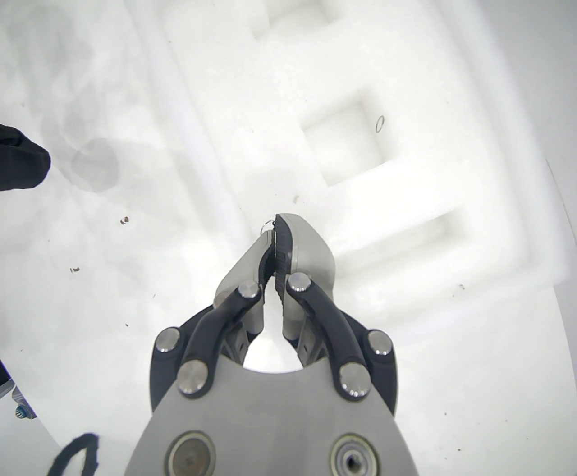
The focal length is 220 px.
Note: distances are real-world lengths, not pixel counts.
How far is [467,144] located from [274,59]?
137 millimetres

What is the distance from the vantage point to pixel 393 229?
14.3cm

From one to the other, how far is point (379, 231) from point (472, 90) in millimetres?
105

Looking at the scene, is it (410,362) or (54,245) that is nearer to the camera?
(410,362)

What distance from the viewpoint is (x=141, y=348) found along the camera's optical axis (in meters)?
0.21

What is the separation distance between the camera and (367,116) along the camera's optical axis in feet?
0.45

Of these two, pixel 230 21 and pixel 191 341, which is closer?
pixel 191 341

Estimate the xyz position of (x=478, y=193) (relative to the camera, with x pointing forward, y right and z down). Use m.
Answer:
(0.131, 0.132, -0.024)

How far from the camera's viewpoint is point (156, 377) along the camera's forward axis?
0.06m

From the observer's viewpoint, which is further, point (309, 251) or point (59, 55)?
point (59, 55)

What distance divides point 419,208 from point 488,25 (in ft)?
0.40

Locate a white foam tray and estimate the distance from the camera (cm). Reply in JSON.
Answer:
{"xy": [406, 180], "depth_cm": 13.8}

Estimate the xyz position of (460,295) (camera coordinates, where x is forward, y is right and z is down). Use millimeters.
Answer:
(141, 128, 45)

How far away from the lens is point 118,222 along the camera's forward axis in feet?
0.65

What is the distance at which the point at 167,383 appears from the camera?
0.06m

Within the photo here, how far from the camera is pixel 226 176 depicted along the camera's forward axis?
0.14 meters

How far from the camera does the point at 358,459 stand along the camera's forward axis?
44mm

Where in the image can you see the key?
[268,222]

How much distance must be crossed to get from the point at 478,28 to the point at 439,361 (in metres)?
0.25
